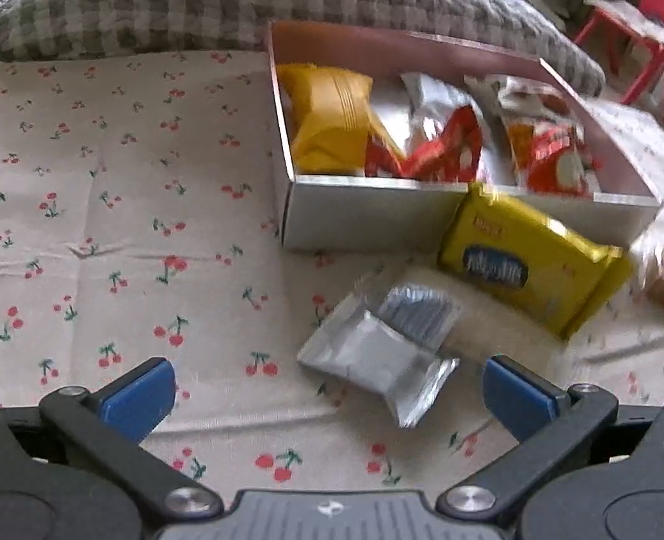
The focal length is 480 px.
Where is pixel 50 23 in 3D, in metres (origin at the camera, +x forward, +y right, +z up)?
(0.306, -0.234, 0.202)

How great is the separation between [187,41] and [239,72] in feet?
0.205

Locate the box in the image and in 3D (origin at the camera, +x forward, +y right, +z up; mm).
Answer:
(365, 215), at (226, 16, 26)

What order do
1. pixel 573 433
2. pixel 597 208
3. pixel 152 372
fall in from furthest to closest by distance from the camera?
pixel 597 208, pixel 152 372, pixel 573 433

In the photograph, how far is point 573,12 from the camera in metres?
1.717

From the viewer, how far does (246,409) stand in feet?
0.614

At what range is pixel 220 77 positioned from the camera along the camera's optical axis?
0.336 metres

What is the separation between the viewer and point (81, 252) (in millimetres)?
220

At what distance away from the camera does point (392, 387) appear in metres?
0.185

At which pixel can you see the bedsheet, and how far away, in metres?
(32, 225), 0.225 metres

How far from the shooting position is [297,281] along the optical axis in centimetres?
23.3

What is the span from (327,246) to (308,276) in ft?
0.062

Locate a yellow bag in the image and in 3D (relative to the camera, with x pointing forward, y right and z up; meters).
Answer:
[531, 263], at (0.207, 0.092, 0.002)

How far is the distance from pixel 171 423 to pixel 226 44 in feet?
1.037

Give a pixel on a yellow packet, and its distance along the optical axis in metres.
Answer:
(330, 116), 0.255 metres

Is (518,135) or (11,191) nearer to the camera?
(11,191)

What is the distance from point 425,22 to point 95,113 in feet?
0.978

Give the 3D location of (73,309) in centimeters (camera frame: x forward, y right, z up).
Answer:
(20.0, -12.1, -1.9)

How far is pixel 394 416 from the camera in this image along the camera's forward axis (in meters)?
0.183

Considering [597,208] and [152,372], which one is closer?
[152,372]

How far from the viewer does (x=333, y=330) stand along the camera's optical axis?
0.208m

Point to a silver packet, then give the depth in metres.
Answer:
(378, 366), 0.189 metres
